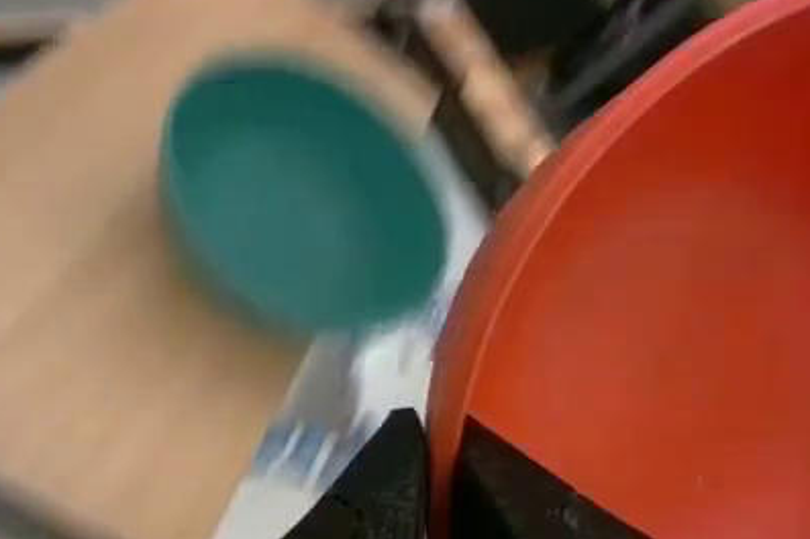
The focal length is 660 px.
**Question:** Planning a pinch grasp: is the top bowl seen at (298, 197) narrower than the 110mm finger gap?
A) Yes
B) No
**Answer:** B)

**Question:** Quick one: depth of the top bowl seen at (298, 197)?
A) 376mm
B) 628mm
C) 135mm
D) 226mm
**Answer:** A)

